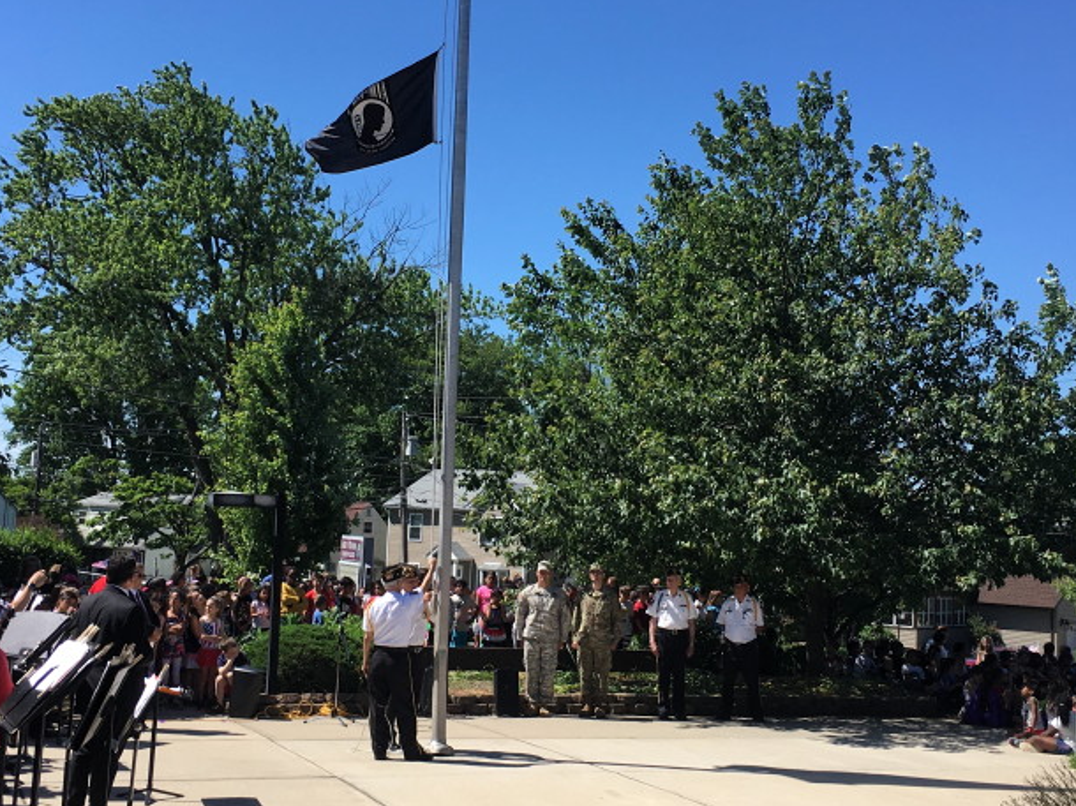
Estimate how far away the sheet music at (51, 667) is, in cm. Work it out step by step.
Edges: (20, 680), (89, 637)
True span ≈ 34.2 cm
Apparent span = √((89 - 20)² + (680 - 637)²) = 81 px
Focal length ≈ 1390 px
Distance from the camera = focal length × true span / apparent span = 1390 × 34.2 / 81 = 586.9 cm
